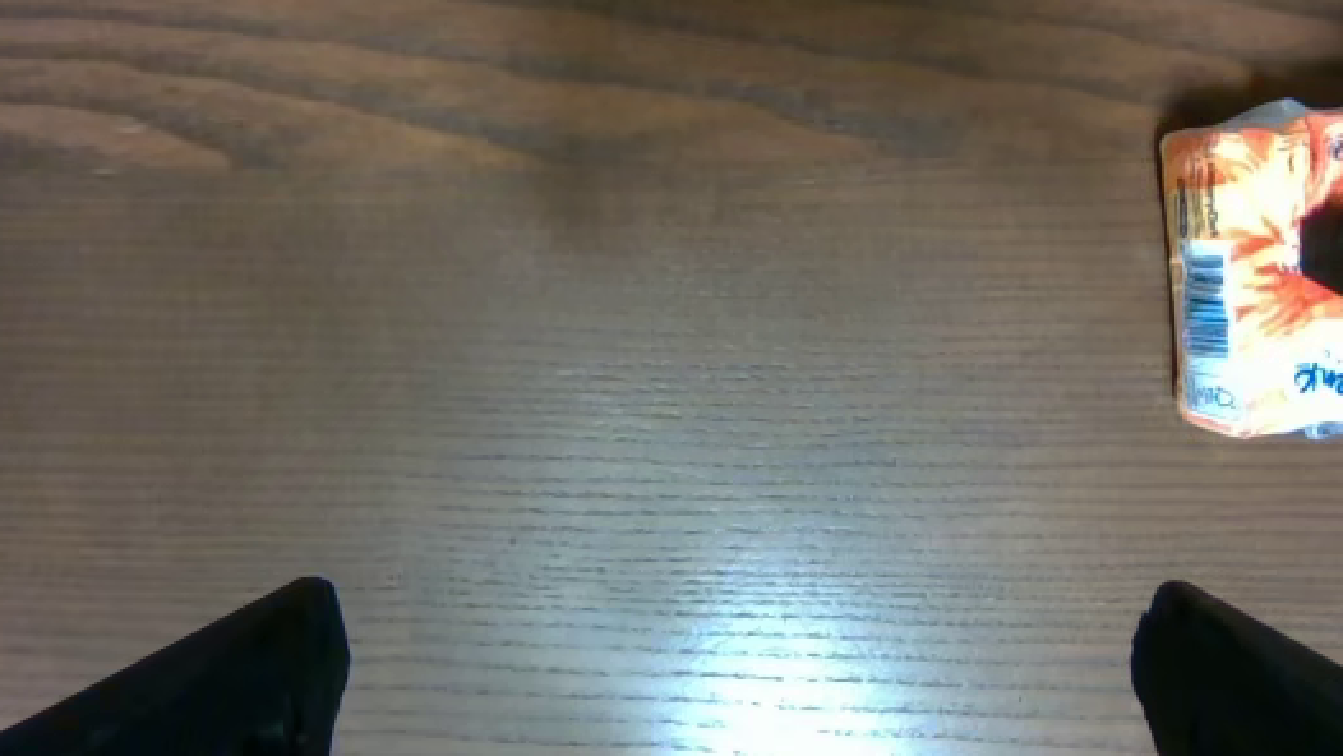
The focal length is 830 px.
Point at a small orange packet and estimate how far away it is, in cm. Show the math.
Position in the image: (1298, 361)
Endpoints: (1293, 100), (1314, 436)
Size in the image = √((1314 − 1293)² + (436 − 100)²) = 337 px
Real size ≈ 8.0 cm
Distance = focal length × real size / size in the image = 830 × 8.0 / 337 = 19.7 cm
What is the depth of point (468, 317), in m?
0.211
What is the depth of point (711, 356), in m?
0.214
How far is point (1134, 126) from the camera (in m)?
0.208
